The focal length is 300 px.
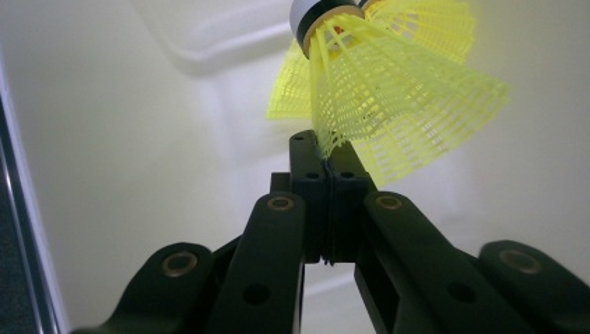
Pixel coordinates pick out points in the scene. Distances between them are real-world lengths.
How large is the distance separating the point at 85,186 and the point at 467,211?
27.7 cm

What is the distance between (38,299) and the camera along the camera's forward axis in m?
0.211

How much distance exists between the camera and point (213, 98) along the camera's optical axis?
21.8cm

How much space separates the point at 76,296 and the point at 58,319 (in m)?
0.019

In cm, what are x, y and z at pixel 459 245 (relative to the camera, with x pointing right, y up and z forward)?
(11.7, -5.6, 21.5)

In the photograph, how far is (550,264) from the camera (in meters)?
0.059

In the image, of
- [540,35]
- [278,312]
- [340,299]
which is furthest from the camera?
[540,35]

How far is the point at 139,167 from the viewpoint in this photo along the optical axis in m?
0.219

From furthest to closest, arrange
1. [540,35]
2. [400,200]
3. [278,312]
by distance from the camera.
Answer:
[540,35]
[400,200]
[278,312]

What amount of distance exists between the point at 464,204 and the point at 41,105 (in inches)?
12.56

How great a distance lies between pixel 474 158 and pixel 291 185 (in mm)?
188

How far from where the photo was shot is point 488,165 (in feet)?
0.723

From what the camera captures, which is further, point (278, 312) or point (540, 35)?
point (540, 35)

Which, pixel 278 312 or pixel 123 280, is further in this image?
pixel 123 280

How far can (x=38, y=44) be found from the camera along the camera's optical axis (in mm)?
227

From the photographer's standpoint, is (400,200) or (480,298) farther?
(400,200)

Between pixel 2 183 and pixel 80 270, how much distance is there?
82 mm

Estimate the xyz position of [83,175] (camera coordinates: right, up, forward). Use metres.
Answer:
(-0.154, -0.006, 0.219)

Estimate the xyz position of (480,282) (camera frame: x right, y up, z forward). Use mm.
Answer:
(32, -20, 53)

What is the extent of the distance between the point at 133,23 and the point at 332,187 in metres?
0.221

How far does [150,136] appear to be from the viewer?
220 millimetres

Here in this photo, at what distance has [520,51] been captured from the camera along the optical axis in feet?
0.743

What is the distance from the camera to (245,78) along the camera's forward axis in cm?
21.8
